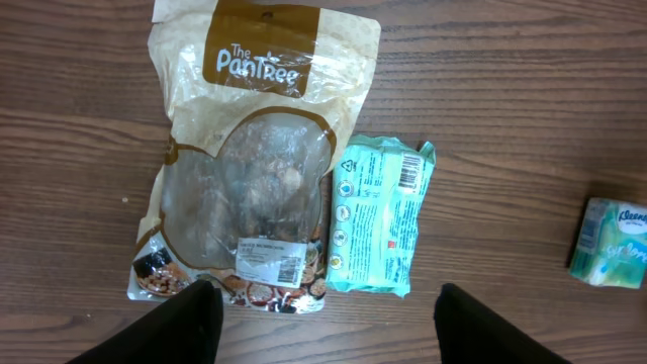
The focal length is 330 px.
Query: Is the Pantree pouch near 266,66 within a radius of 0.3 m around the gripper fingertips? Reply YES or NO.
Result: YES
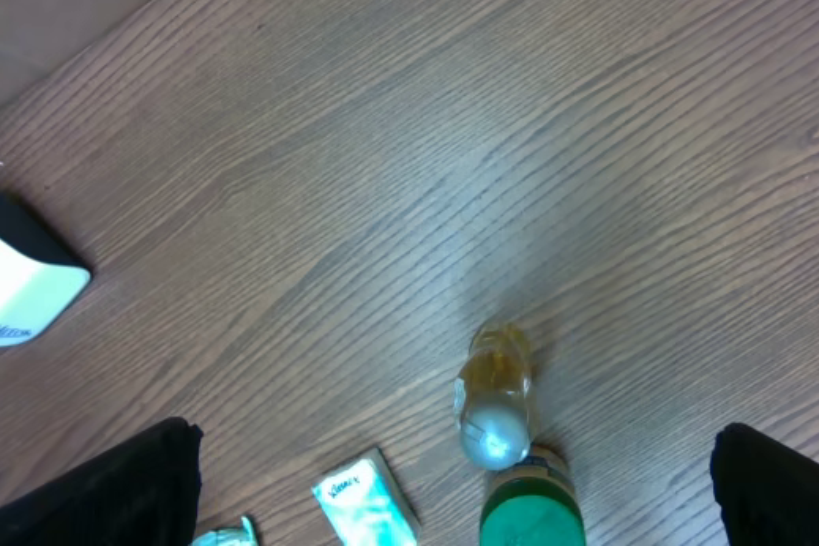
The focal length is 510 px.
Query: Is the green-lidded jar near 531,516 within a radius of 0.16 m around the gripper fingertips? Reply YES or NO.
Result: NO
